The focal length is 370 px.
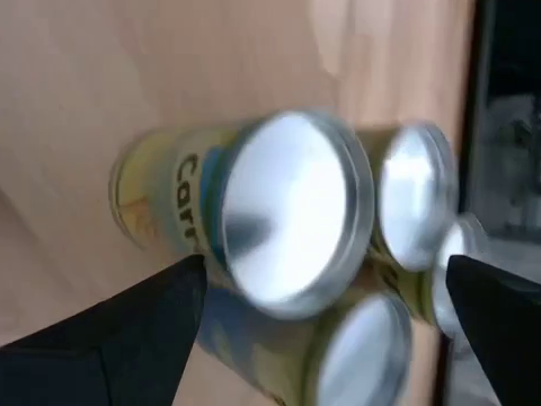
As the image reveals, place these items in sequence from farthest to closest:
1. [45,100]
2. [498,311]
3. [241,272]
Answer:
[45,100]
[241,272]
[498,311]

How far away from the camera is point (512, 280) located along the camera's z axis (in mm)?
83

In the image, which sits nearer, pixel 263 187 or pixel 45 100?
pixel 263 187

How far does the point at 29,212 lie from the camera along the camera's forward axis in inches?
6.08

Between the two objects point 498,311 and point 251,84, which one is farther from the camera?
point 251,84

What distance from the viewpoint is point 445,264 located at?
0.603 ft

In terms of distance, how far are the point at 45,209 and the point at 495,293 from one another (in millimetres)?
165

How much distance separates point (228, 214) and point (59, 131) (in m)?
0.10

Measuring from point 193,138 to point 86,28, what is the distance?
0.07m

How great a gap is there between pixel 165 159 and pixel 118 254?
59mm

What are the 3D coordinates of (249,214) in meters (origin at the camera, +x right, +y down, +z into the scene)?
(-0.006, 0.004, 0.112)

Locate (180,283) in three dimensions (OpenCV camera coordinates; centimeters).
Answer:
(-2.0, 1.8, 8.5)

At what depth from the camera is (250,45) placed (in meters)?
0.21

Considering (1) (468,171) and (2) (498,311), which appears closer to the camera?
(2) (498,311)

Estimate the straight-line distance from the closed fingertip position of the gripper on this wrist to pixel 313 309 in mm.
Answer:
27

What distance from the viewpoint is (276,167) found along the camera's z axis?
0.12 meters

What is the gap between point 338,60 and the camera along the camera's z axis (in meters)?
0.32

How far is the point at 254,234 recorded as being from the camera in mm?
113

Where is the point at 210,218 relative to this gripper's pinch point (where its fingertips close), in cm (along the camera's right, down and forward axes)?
(-3.7, -1.4, 0.5)

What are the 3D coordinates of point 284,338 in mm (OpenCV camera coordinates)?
(6, 57, 154)

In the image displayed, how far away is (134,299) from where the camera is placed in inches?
3.00

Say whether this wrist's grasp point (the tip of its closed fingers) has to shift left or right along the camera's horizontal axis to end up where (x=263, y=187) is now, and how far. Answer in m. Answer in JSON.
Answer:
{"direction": "left", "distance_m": 0.021}

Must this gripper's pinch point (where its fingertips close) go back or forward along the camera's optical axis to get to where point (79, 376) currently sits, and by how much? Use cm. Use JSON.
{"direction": "back", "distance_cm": 5.5}

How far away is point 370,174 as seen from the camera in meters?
0.14

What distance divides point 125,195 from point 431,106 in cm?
38.5

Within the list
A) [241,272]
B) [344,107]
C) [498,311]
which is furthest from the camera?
[344,107]

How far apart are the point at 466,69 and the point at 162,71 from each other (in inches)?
17.55
